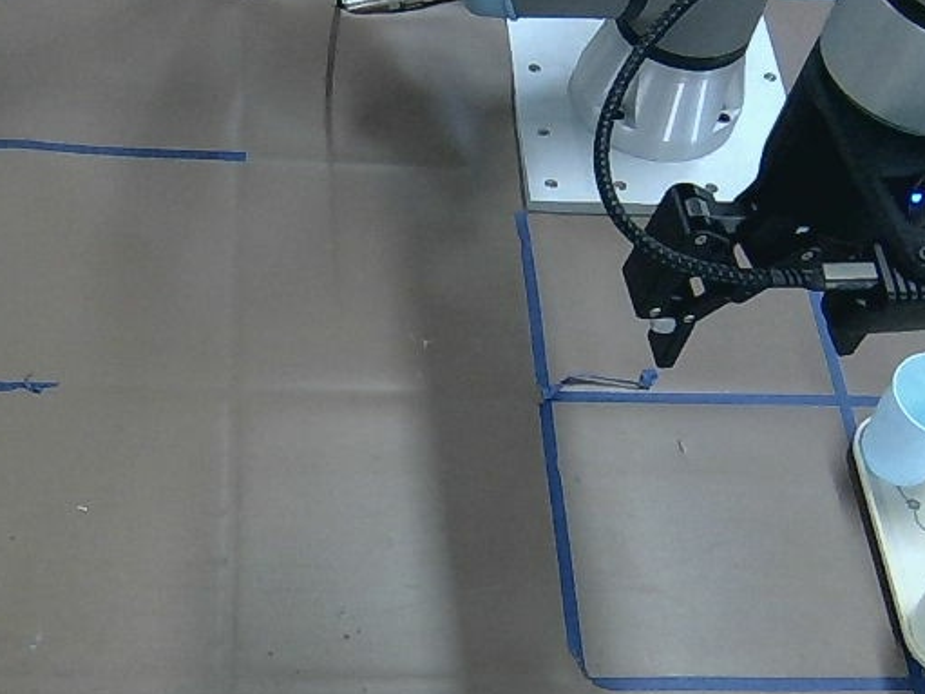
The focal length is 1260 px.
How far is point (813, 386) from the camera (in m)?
1.000
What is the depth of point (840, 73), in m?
0.452
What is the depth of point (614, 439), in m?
0.967
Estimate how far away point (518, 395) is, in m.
0.984
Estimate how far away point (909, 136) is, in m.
0.456
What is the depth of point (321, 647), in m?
0.874
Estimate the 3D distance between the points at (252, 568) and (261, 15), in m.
0.560
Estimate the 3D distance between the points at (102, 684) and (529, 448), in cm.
36.3
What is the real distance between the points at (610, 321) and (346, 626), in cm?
35.3
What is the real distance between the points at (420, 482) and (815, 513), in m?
0.297
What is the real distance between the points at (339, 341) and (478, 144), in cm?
25.0
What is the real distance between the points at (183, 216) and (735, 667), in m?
0.565
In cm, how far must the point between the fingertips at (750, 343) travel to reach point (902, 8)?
21.7
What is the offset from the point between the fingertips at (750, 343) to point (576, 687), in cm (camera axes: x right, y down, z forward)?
-3.7, 20.6, 24.8
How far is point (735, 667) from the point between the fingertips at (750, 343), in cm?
33.3
